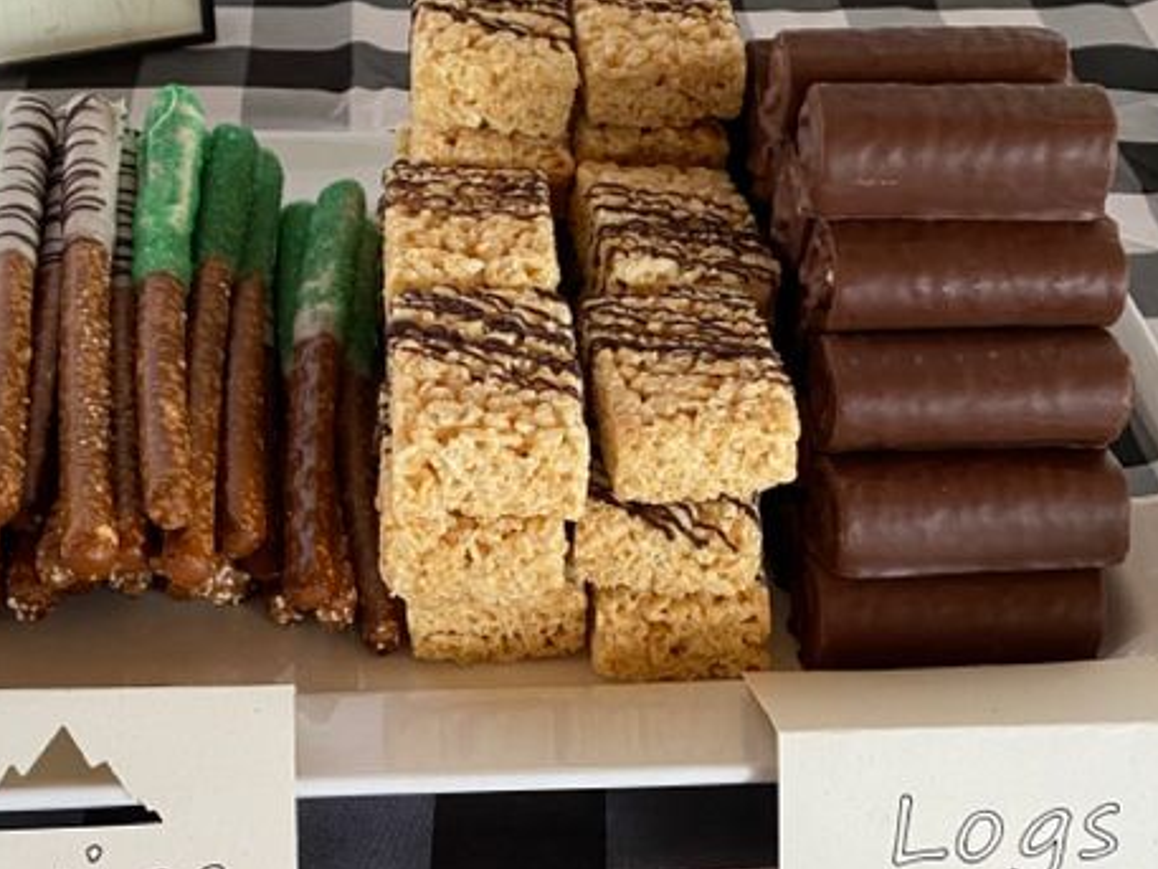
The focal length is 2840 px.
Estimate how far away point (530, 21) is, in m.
0.829
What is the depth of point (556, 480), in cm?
71.2
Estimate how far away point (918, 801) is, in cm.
68.3
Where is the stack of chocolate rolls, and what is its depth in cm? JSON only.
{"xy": [946, 343], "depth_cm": 73.1}
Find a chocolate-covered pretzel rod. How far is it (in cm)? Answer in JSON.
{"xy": [87, 345], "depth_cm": 77.8}
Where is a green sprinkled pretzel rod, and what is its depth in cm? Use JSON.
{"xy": [209, 363], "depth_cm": 79.4}
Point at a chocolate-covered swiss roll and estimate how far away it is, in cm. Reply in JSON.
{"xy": [956, 150], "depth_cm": 71.9}
